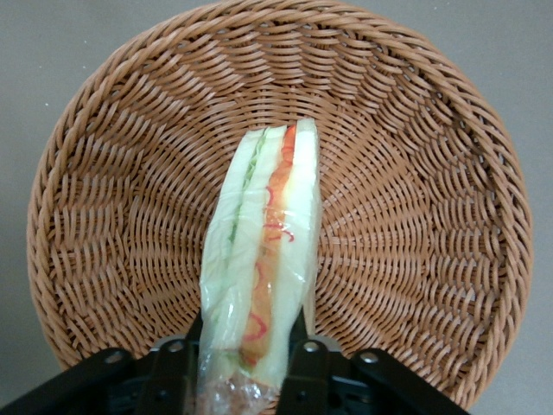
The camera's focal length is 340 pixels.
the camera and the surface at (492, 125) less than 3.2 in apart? No.
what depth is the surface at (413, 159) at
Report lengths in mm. It's 228 mm away.
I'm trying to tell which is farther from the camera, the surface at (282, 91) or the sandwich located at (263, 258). Probably the surface at (282, 91).
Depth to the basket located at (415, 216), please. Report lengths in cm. Roughly 23.0 cm from the viewpoint.
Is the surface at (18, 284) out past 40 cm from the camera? No.
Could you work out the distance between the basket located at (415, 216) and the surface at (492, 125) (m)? It's about 0.073 m.
